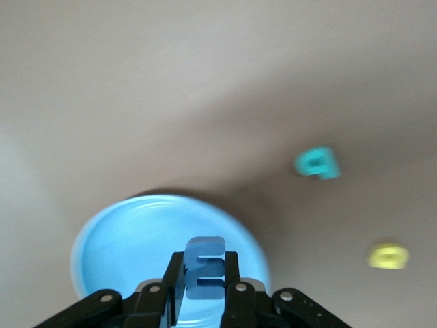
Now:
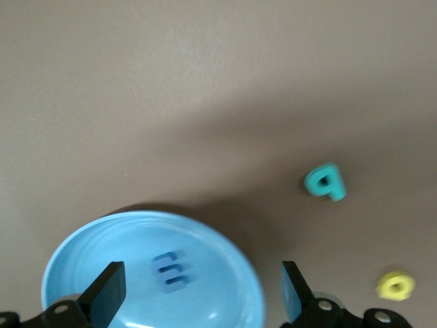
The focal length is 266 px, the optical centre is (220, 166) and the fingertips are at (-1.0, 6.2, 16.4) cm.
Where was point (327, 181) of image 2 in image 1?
[318, 162]
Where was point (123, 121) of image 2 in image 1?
[135, 117]
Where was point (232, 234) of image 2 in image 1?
[238, 213]
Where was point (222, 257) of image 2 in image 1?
[231, 234]
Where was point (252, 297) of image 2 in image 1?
[259, 270]
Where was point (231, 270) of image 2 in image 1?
[239, 246]
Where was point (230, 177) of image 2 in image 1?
[233, 162]
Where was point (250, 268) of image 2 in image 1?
[256, 244]
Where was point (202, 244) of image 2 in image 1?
[212, 224]
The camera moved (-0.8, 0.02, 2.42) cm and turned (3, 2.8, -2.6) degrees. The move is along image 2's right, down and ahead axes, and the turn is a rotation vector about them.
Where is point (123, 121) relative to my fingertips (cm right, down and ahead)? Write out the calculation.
In image 1: (135, 117)
Lens distortion: small
Corrected for the turn = (135, 117) rotated by (-3, -2.8, 2.6) degrees = (123, 126)
Disparity in y = 126 - 121 = 5 px, too small to triangulate
Estimated depth ≈ 21.4 cm
Right of the camera = (x - centre x) * depth / focal length = (123 - 220) * 21.4 / 266 = -7.8 cm
Down from the camera = (y - centre y) * depth / focal length = (121 - 166) * 21.4 / 266 = -3.6 cm
Offset = (right, down, depth) - fingertips = (-7.8, -3.6, 21.4) - (-1.0, 6.2, 16.4) = (-6.8, -9.8, 5.0) cm
Between the fingers? no
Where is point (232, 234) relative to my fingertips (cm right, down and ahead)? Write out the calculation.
In image 1: (238, 213)
Lens distortion: small
Corrected for the turn = (238, 213) rotated by (-3, -2.8, 2.6) degrees = (223, 228)
Disparity in x = 223 - 232 = -9 px, too small to triangulate
Estimated depth ≈ 23.8 cm
Right of the camera = (x - centre x) * depth / focal length = (232 - 220) * 23.8 / 266 = 1.1 cm
Down from the camera = (y - centre y) * depth / focal length = (234 - 166) * 23.8 / 266 = 6.1 cm
Offset = (right, down, depth) - fingertips = (1.1, 6.1, 23.8) - (-1.0, 6.2, 16.4) = (2.1, -0.1, 7.4) cm
Between the fingers? no
